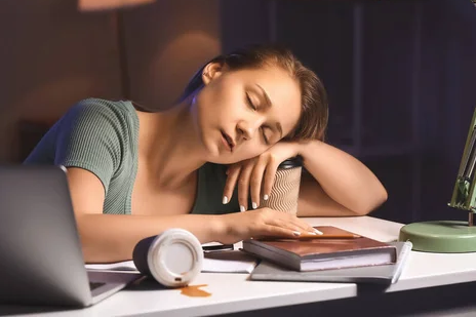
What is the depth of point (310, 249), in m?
2.905
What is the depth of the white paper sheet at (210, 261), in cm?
297.5
